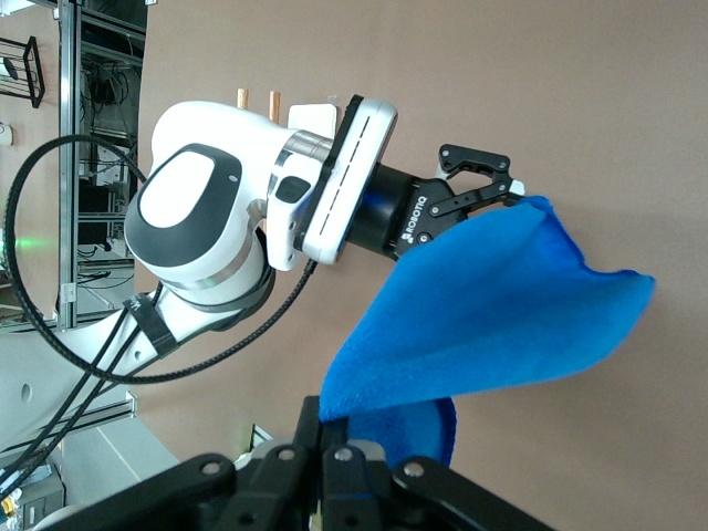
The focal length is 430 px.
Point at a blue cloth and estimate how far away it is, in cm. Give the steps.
Location: (498, 304)
Edge pixels: (418, 247), (512, 385)
Span in the image = √((512 − 418)² + (385 − 247)²) = 167 px
Real span ≈ 7.2 cm
Distance from the camera = focal length × real span / span in the image = 430 × 7.2 / 167 = 18.5 cm
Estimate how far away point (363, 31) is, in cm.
65.1
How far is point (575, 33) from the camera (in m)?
0.47
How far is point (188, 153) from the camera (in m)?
0.34
